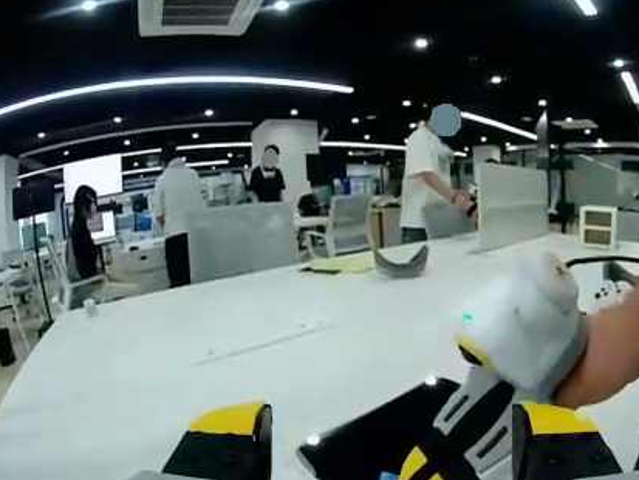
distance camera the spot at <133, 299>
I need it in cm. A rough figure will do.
96 centimetres
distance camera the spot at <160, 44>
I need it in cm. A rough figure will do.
304 centimetres
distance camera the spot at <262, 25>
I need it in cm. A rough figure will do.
309 centimetres
